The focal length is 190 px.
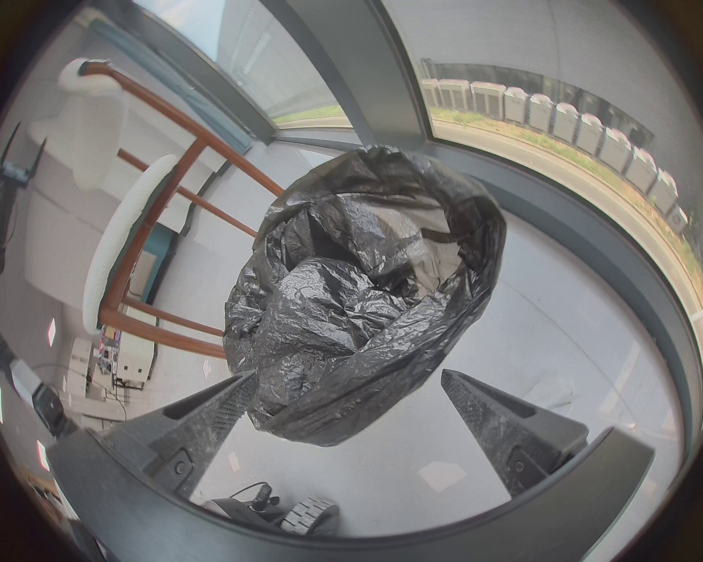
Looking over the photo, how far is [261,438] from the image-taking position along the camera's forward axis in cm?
39.6

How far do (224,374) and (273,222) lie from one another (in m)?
0.64

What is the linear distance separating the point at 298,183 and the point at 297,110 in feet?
3.33

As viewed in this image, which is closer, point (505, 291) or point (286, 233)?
point (286, 233)

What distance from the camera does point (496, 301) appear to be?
0.28 metres

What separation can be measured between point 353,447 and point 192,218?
2888 mm

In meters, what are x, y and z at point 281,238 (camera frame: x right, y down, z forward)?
(-0.077, -0.047, 0.202)

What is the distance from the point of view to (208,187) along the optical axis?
86.90 inches

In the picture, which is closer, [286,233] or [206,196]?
[286,233]

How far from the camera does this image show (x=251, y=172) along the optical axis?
37.4 centimetres

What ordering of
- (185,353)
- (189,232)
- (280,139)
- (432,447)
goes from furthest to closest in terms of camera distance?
(189,232) > (280,139) > (185,353) > (432,447)

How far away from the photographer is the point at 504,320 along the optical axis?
258 millimetres

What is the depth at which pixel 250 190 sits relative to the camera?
1.04 meters

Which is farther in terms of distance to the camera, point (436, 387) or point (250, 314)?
point (436, 387)

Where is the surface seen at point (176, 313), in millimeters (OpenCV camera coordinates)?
(-1274, 235, 1079)

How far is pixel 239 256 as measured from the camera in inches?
30.26

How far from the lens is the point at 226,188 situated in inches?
58.09

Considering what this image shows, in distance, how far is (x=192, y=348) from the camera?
273mm

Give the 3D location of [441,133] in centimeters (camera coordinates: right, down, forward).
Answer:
(22.7, -36.8, 37.1)

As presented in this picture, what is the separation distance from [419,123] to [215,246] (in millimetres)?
1192

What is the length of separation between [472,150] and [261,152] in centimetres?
165.0

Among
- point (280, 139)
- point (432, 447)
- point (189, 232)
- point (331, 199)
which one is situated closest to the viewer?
point (331, 199)

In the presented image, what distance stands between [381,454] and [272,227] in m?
0.41
